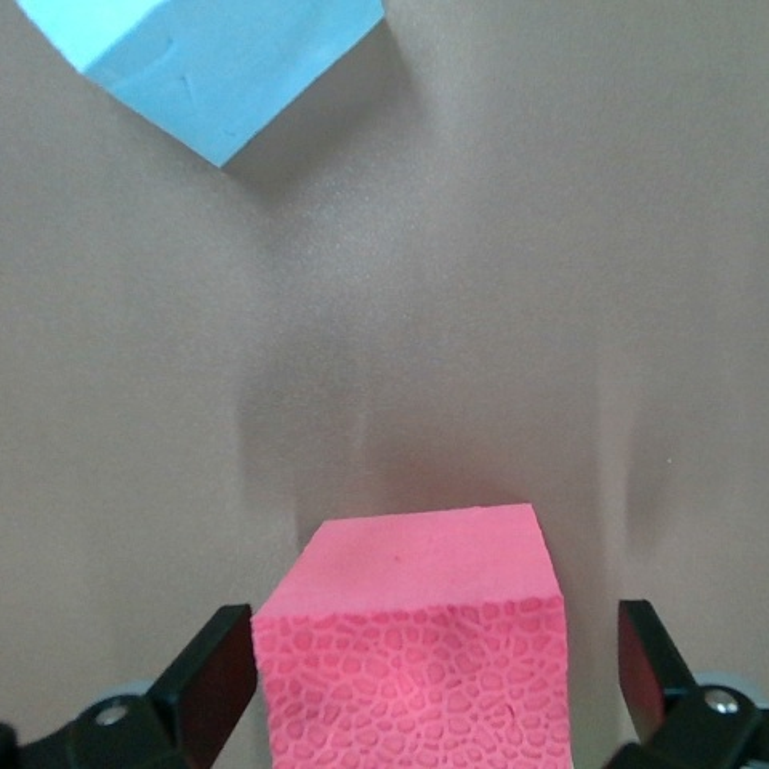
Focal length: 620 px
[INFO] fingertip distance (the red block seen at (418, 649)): 5.1 cm.
